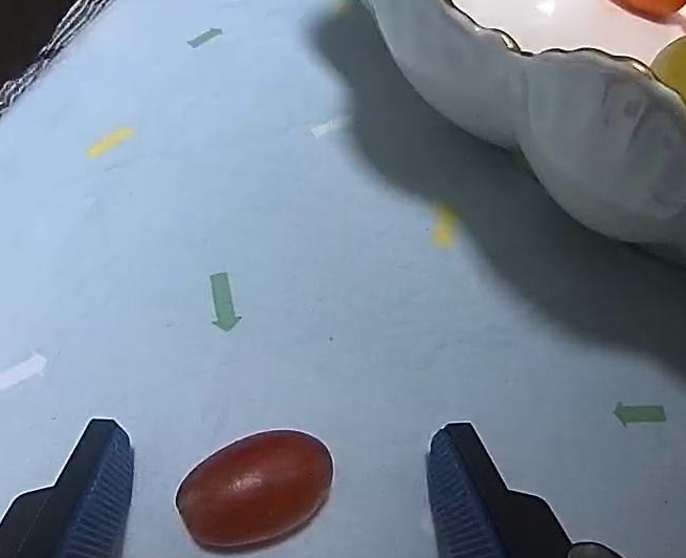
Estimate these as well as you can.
point (406, 349) depth value ... 14.5 cm
point (98, 291) distance from lens ... 14.4 cm
point (445, 122) depth estimate ... 19.8 cm
